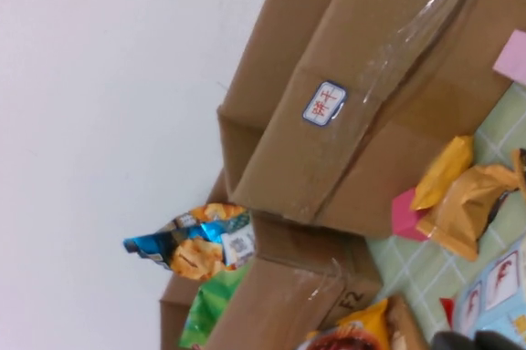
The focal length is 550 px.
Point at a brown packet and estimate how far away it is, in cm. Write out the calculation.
Pixel: (457, 221)
Edge pixels: (443, 246), (490, 165)
Span in pixels = √((490 − 443)² + (246 − 165)²) = 94 px
True span ≈ 8.0 cm
Distance = focal length × true span / span in pixels = 550 × 8.0 / 94 = 46.8 cm
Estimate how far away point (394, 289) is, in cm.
57.6
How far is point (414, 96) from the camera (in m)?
0.48
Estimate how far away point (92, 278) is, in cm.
83.5
